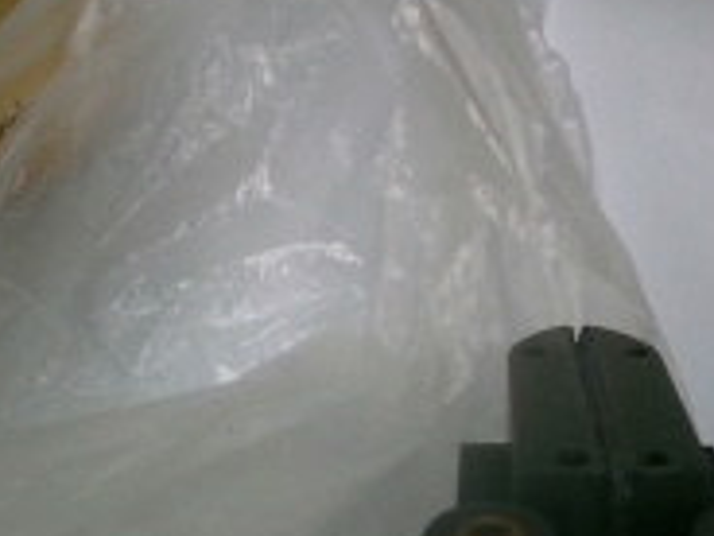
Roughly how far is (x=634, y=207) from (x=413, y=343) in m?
0.05

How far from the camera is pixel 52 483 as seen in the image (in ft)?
0.30

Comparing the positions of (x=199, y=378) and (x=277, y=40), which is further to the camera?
(x=277, y=40)

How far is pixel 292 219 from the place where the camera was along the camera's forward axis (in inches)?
4.51

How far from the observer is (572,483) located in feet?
0.24

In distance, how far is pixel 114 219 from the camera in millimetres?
110

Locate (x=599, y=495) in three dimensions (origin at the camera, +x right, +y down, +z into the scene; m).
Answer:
(0.022, 0.020, 0.072)

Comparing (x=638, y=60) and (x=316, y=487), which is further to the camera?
(x=638, y=60)

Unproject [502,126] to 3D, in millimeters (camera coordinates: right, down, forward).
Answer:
(22, -21, 127)

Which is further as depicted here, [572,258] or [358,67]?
[358,67]

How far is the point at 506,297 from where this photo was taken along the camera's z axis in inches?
4.22

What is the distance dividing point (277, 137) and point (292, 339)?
35 millimetres

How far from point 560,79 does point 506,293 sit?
0.165ft

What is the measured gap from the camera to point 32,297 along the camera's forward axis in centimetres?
10.4

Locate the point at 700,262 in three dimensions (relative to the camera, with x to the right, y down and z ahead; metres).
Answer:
(0.053, -0.001, 0.124)

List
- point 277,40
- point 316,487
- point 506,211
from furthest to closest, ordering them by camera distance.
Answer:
point 277,40
point 506,211
point 316,487

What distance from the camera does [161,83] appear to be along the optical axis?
12.8 cm

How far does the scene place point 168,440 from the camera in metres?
0.10

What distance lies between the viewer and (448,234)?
11.4cm

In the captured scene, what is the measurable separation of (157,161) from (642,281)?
0.07m

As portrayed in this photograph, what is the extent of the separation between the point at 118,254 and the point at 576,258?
5.7cm

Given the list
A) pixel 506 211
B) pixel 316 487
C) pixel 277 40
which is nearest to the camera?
pixel 316 487

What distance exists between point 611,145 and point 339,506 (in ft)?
0.26
